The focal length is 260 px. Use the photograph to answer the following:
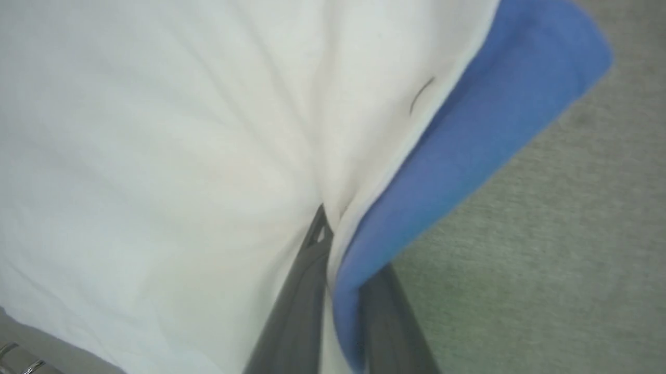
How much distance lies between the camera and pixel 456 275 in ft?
0.327

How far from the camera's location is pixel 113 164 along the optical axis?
117mm

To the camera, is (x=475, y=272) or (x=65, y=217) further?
(x=65, y=217)

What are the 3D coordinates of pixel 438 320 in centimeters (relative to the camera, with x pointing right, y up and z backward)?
(4.2, -5.4, -10.1)

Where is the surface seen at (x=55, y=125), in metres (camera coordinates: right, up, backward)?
(-0.132, 0.029, -0.116)

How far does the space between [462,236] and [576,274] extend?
0.135 feet

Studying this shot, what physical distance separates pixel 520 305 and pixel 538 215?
1.36 inches

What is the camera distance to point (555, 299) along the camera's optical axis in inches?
3.61

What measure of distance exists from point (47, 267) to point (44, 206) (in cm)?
3.2

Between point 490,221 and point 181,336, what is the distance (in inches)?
5.63

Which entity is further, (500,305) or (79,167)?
(79,167)

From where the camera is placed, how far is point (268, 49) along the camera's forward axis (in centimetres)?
9.6

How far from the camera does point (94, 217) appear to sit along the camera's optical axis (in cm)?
11.8

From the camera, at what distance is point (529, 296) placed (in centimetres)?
9.4

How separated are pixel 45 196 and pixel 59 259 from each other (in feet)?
0.107

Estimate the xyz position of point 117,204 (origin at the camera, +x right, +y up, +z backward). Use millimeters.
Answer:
(-100, -9, -117)

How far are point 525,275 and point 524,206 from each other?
26 mm

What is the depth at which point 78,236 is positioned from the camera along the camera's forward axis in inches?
4.69

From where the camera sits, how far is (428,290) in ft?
0.335

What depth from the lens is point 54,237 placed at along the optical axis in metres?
0.120

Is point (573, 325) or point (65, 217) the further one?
point (65, 217)
